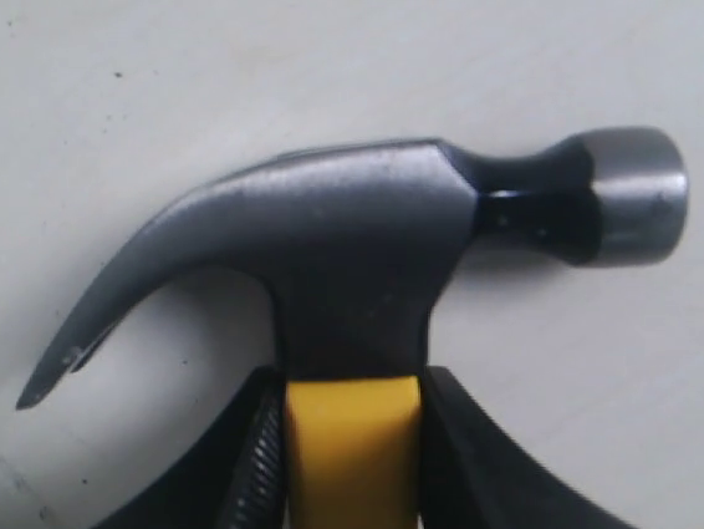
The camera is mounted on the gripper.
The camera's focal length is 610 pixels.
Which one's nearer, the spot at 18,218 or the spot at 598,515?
The spot at 598,515

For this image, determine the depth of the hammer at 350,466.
4.0 inches

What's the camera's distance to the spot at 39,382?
4.6 inches

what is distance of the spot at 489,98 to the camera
4.4 inches

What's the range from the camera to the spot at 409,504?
4.2 inches

